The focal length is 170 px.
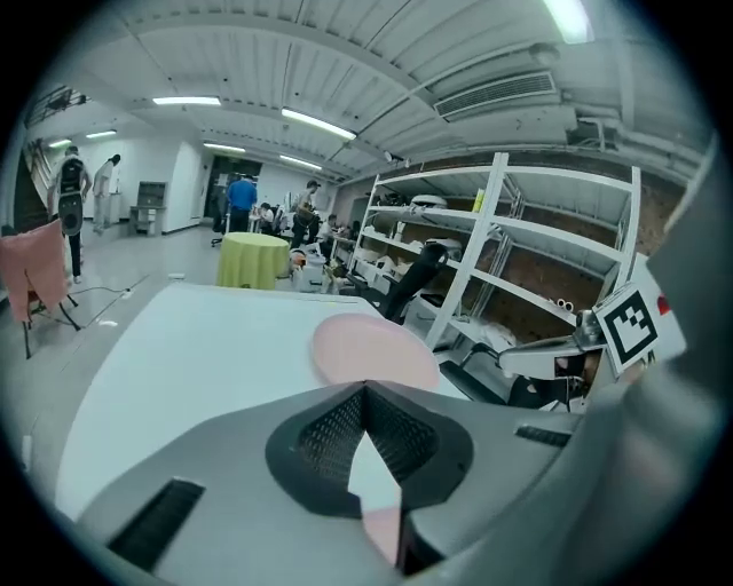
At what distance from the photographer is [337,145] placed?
3.510 metres

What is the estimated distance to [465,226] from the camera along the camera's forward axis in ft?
5.356

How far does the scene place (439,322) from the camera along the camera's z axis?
1.421 m

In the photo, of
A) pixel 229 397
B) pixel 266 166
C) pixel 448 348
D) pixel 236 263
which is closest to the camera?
pixel 229 397

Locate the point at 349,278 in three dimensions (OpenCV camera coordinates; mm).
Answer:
(-129, -113, 1410)

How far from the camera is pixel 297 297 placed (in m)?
0.496

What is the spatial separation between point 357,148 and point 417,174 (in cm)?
219.6

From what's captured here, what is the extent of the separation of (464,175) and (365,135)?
2671 millimetres

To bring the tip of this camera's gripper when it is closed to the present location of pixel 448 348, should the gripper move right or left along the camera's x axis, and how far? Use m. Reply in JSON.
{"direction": "right", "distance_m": 0.945}

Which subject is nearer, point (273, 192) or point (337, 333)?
point (337, 333)

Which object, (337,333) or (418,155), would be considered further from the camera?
(418,155)

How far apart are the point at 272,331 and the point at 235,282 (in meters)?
1.303

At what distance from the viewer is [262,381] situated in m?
0.216

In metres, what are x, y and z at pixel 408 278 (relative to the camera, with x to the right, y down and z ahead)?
(0.300, -0.097, 1.195)

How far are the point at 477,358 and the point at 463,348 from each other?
22.7cm

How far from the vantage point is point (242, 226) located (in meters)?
2.852

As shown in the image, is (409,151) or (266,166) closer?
(409,151)

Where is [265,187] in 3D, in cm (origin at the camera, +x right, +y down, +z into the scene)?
(-348.9, -367.5, 499.6)

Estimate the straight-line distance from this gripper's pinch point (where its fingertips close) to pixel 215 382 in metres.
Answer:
0.239

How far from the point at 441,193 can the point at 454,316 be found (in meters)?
1.774

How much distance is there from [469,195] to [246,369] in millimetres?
2509

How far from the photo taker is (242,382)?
0.200 meters

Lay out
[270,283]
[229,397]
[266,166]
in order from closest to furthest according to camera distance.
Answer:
[229,397] → [270,283] → [266,166]

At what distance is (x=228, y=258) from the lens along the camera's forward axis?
1214mm

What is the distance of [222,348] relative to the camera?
23.7cm

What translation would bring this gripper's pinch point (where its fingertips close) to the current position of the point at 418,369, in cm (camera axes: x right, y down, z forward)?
(10.6, 11.2, 23.7)

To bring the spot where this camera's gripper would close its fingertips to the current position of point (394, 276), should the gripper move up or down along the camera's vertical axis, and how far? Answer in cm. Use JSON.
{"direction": "up", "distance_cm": 24.8}
